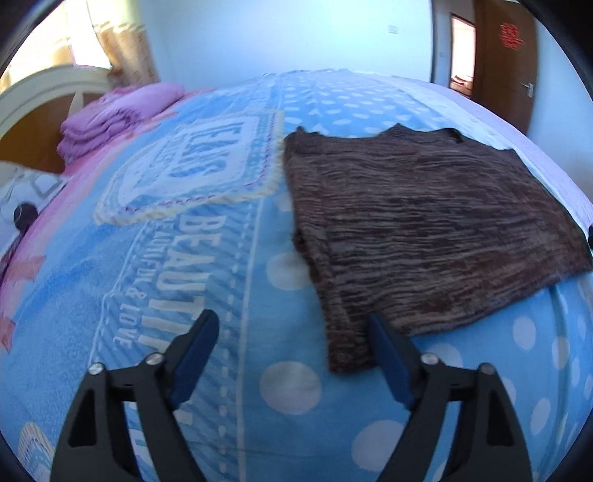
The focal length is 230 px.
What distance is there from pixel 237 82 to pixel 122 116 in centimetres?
57.2

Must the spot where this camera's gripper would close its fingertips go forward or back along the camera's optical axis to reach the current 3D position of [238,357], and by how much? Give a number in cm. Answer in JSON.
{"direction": "back", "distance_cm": 1.9}

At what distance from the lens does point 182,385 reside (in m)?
0.066

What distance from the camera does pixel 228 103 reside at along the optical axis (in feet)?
1.582

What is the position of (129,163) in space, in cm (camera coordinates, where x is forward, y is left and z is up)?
(32.1, 29.8, 16.6)

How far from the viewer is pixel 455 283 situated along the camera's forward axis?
12.5 centimetres

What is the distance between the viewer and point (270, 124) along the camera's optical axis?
0.323 meters

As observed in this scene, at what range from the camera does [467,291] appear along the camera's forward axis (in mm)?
119

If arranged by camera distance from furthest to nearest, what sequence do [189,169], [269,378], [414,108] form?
[414,108], [189,169], [269,378]

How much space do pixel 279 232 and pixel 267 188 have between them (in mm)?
61

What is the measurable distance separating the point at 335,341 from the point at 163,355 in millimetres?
80

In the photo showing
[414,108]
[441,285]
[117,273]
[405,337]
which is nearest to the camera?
[405,337]

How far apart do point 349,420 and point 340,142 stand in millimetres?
263

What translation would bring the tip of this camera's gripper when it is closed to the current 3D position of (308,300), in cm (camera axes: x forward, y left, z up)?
(0.0, -1.1, 0.7)

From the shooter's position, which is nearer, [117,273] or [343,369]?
[343,369]

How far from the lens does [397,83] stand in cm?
62.4

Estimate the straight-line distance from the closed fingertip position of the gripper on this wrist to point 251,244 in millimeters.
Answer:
58

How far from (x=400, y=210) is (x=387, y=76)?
1.084m

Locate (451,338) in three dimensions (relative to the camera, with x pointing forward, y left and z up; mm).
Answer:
(103, -97, -51)

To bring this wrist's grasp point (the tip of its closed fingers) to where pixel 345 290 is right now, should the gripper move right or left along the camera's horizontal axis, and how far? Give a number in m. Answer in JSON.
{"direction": "right", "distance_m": 0.032}

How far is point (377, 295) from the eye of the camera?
0.402ft

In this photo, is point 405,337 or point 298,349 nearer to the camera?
point 405,337

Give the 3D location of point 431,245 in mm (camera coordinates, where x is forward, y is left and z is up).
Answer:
(146, -106, 5)

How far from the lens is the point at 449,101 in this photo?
0.491 meters

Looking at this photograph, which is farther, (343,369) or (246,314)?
(246,314)

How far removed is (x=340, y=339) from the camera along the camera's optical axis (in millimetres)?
106

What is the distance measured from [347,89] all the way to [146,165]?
538mm
